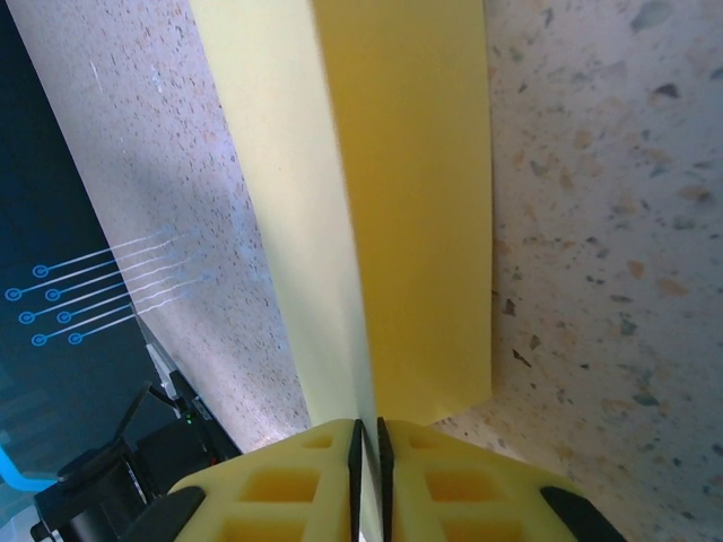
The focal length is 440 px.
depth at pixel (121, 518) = 36.9 centimeters
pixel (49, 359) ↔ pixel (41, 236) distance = 18.1 centimeters
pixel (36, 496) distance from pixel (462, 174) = 45.7 centimeters
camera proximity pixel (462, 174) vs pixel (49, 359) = pixel (462, 174)
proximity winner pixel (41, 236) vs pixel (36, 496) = pixel (36, 496)
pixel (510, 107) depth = 6.4 centimeters
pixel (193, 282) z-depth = 27.1 centimeters
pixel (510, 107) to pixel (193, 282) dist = 24.4 centimeters
